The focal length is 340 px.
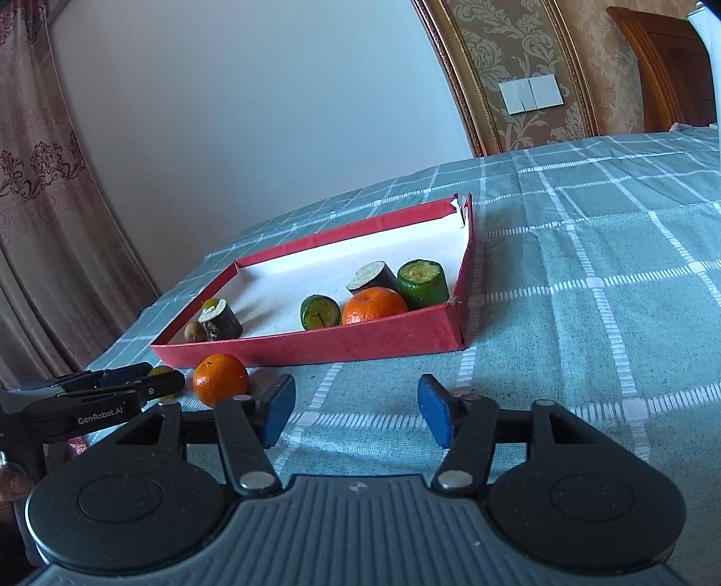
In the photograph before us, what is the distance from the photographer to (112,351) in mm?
486

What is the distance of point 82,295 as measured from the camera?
0.872 m

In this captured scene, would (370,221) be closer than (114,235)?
Yes

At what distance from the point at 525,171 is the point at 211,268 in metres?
0.612

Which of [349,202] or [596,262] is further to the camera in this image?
[349,202]

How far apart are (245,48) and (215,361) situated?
37.56 inches

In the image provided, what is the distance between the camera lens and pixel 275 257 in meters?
0.427

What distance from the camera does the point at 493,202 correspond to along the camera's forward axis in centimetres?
36.8

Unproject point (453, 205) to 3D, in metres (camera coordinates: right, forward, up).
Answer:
(0.098, 0.325, 0.097)

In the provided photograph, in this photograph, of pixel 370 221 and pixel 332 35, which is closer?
pixel 370 221

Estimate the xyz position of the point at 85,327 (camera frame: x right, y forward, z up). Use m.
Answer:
(-0.858, 0.809, -0.083)

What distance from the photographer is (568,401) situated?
5.14 inches

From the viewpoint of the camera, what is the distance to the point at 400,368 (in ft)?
0.668

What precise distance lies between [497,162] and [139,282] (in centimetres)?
124.5

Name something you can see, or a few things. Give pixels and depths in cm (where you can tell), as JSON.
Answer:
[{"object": "curtain", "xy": [50, 226]}, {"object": "box", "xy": [361, 343], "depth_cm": 20.7}]

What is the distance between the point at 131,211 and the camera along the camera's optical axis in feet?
3.326

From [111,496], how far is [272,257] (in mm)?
403

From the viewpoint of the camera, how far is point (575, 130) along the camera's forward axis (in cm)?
69.1
